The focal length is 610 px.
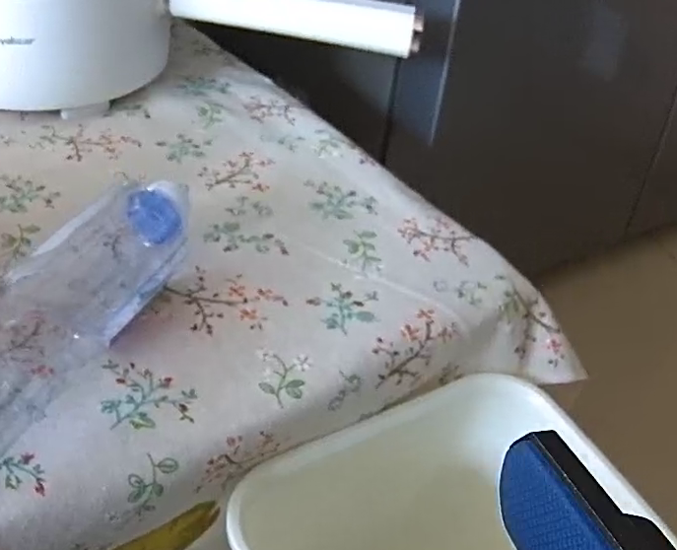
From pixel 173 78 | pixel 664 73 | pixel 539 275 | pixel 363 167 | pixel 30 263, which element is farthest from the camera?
pixel 539 275

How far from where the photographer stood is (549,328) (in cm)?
45.6

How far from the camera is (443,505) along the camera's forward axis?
50.3cm

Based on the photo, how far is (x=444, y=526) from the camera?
20.07 inches

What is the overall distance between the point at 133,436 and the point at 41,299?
4.07 inches

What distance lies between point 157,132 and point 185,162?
0.048m

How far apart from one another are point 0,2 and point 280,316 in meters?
0.306

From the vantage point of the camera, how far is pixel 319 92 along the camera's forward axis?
2.598 feet

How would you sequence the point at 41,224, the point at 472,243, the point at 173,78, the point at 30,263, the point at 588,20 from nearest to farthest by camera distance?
the point at 30,263
the point at 41,224
the point at 472,243
the point at 173,78
the point at 588,20

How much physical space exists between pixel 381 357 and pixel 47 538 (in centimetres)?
19.2

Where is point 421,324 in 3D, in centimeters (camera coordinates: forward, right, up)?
(39.8, 4.7, -2.8)

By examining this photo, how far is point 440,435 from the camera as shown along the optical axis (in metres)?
0.448

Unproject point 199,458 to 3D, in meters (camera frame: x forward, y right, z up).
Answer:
(0.313, -0.061, -0.085)

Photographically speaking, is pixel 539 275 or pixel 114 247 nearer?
pixel 114 247

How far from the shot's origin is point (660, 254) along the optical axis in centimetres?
104.7

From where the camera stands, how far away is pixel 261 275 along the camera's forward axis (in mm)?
414

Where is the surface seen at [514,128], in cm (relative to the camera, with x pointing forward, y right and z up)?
(70.9, 18.7, 14.7)

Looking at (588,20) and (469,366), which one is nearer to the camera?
(469,366)

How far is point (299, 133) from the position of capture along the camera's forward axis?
0.549m

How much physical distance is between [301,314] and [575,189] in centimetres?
57.2

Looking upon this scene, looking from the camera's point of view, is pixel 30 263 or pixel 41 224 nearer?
pixel 30 263

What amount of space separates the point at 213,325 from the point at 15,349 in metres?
0.107

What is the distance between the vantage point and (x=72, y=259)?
37.3cm
